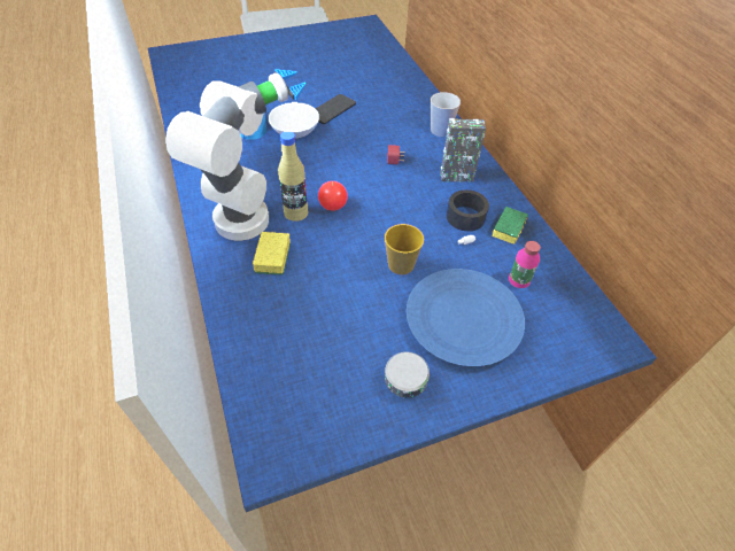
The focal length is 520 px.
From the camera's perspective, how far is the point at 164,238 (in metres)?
1.072

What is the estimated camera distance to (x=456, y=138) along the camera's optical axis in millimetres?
1286

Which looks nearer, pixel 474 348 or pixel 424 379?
pixel 424 379

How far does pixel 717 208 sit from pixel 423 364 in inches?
25.26

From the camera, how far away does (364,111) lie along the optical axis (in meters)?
1.591

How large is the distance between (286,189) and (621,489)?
141.9cm

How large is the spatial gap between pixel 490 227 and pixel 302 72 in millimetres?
875

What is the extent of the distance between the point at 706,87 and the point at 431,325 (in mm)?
681

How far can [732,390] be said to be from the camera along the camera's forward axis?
190.7cm

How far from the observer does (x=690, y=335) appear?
1.143m

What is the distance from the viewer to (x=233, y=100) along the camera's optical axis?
46.56 inches

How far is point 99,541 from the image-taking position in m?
1.543

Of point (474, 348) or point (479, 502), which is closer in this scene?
point (474, 348)

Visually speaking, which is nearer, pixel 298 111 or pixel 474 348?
pixel 474 348

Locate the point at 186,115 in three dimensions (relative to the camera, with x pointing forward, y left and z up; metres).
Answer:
(1.022, 0.355, 0.314)

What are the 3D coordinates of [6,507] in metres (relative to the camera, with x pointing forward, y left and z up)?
(1.594, 1.106, -0.712)

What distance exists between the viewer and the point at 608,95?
1.190m
